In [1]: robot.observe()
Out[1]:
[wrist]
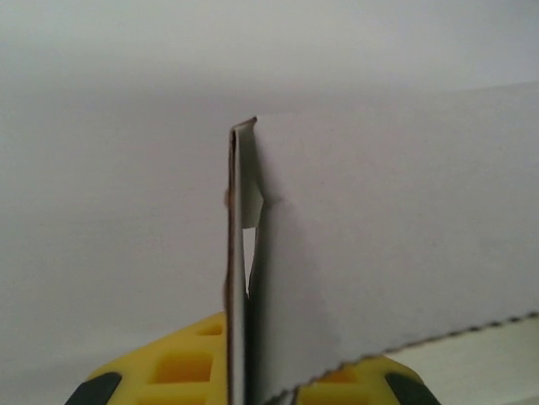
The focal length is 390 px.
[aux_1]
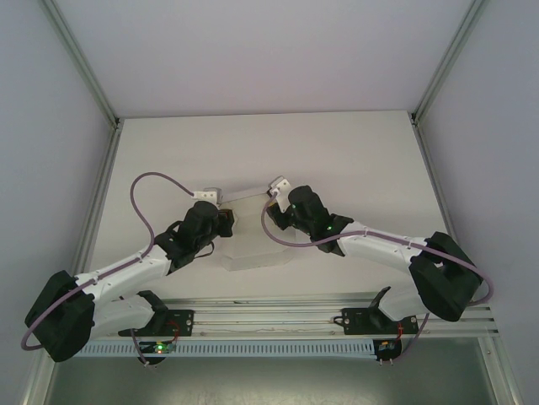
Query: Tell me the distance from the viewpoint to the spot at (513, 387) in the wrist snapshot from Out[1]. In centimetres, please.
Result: 27 centimeters
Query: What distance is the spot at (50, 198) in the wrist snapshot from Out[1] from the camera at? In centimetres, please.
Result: 19 centimeters
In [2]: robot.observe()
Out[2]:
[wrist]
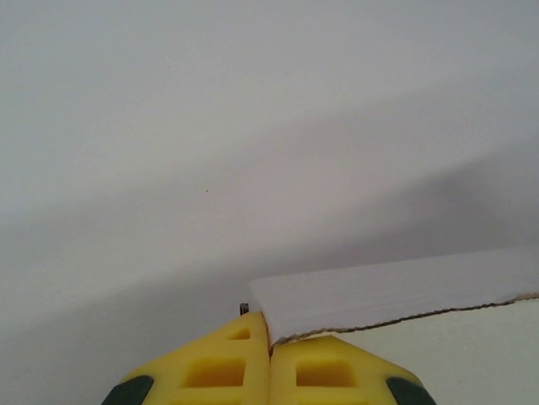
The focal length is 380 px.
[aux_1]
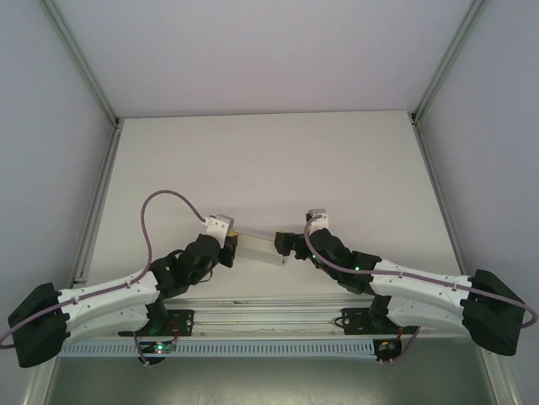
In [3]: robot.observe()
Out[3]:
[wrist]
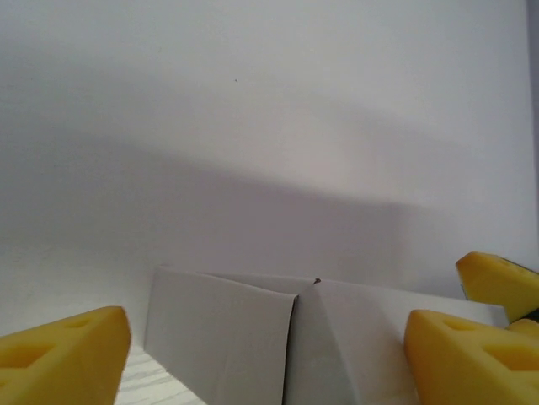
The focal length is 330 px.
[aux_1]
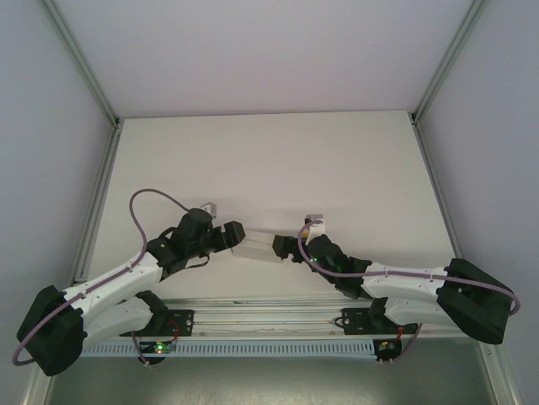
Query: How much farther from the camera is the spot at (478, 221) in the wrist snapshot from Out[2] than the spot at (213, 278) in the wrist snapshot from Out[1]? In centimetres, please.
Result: 5 centimeters
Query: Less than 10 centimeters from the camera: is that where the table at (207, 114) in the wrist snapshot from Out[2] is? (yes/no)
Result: no
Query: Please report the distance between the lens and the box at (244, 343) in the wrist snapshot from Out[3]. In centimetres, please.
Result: 10 centimeters
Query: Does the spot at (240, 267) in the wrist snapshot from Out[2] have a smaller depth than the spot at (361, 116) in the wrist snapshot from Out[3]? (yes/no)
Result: yes
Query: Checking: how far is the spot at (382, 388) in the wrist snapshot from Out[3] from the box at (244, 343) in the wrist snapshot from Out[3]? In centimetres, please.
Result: 4 centimeters
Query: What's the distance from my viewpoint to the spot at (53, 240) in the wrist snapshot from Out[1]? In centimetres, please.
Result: 18 centimeters
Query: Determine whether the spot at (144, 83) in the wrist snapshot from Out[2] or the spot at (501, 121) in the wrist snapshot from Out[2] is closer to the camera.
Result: the spot at (144, 83) in the wrist snapshot from Out[2]
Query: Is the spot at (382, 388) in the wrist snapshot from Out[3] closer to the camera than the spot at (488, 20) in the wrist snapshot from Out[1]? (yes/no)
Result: yes
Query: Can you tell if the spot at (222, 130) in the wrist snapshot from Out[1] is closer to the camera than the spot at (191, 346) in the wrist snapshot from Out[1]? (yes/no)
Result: no
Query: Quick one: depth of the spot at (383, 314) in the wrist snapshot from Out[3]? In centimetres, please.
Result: 10 centimeters
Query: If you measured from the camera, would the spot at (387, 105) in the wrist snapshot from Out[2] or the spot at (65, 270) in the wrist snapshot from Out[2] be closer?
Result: the spot at (65, 270) in the wrist snapshot from Out[2]
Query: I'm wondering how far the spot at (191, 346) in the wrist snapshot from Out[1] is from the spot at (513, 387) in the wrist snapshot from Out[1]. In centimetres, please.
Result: 29 centimeters
